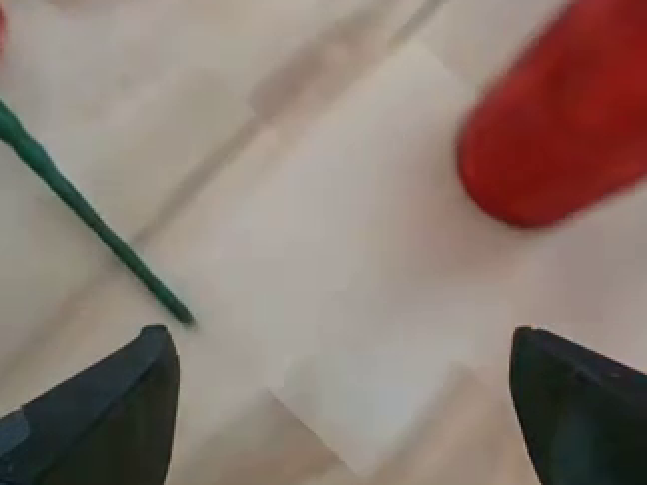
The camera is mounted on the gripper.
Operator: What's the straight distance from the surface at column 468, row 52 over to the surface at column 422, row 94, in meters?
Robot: 0.026 m
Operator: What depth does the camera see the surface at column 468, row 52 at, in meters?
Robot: 0.240 m
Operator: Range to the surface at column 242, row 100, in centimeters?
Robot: 21.7 cm
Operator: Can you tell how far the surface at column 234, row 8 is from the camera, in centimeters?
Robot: 22.6 cm
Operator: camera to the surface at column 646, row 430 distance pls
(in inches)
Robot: 2.9 in
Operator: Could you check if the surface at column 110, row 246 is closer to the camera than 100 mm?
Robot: no
